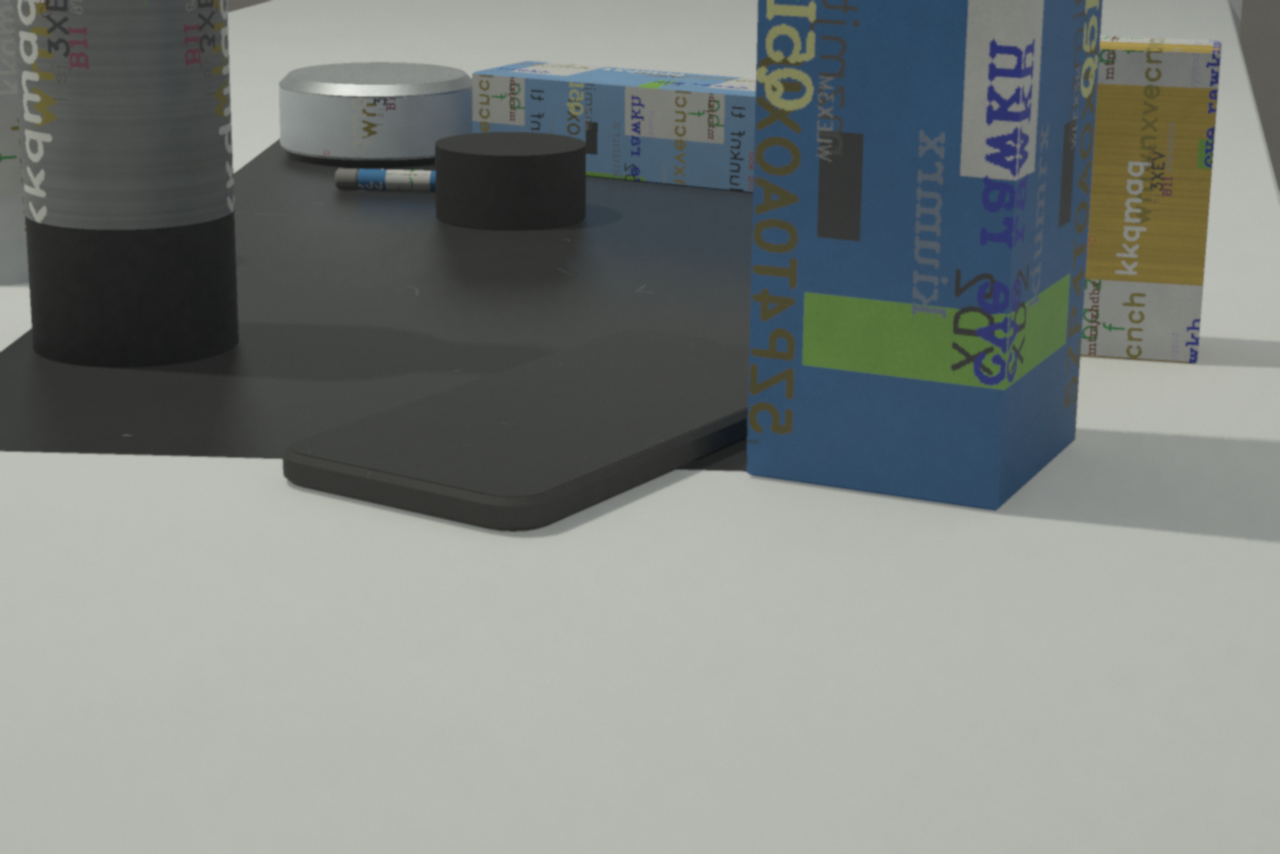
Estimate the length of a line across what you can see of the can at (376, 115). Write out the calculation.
Real span ≈ 8.2 cm
Endpoints: (279, 115), (471, 115)
Span in the image = 471 - 279 = 192 px
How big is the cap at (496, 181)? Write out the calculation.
Real span ≈ 5.6 cm
Endpoints: (435, 181), (585, 181)
Span in the image = 585 - 435 = 150 px
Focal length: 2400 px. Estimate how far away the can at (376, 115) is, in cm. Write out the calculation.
Distance from the camera = focal length × real span / span in the image = 2400 × 8.2 / 192 = 102.5 cm
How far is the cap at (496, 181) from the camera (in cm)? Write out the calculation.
Distance from the camera = focal length × real span / span in the image = 2400 × 5.6 / 150 = 89.6 cm
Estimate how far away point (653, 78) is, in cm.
99.7
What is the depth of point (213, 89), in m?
0.679
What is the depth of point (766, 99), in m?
0.561
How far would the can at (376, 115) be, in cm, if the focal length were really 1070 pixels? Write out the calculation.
Distance from the camera = focal length × real span / span in the image = 1070 × 8.2 / 192 = 45.7 cm
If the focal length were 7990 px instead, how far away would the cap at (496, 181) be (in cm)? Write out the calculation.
Distance from the camera = focal length × real span / span in the image = 7990 × 5.6 / 150 = 298.3 cm
